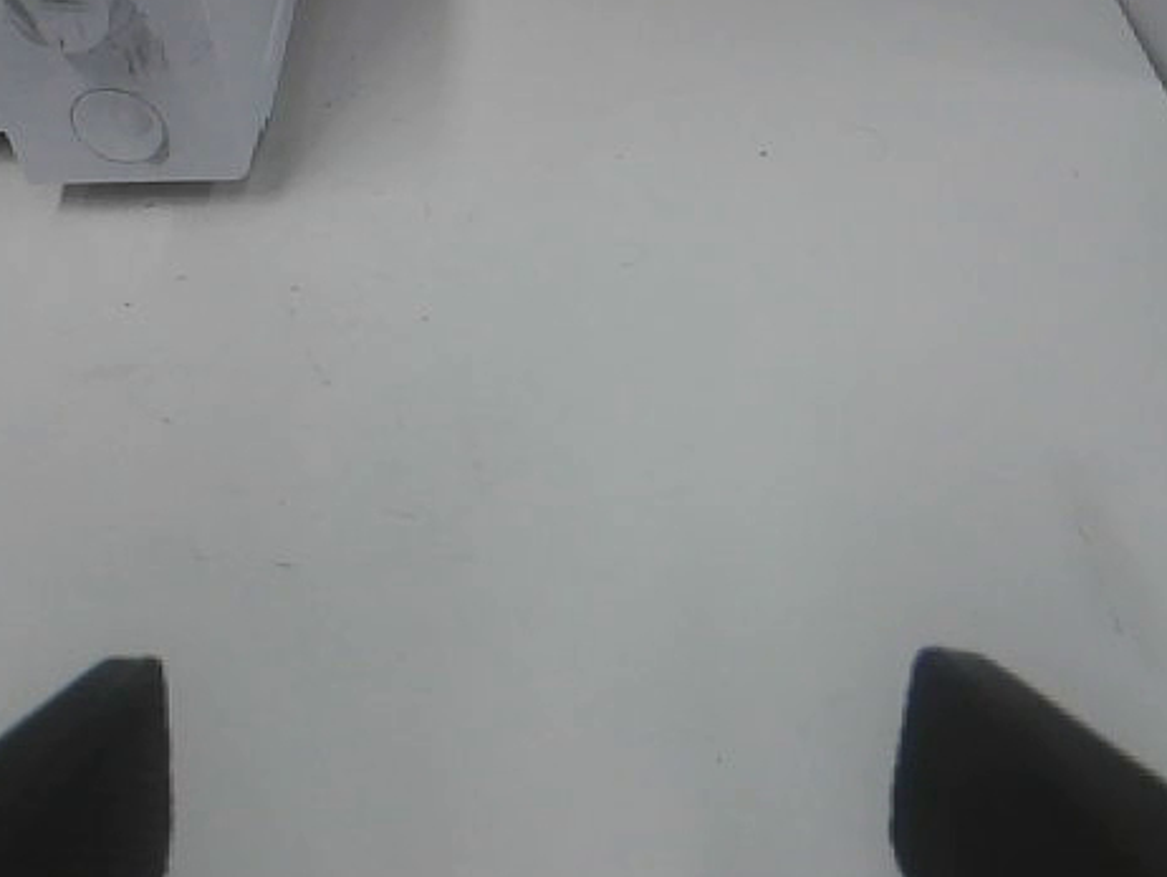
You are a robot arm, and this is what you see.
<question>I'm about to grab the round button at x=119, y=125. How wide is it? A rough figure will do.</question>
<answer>4 centimetres</answer>
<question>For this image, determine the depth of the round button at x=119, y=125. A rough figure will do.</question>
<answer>50 centimetres</answer>
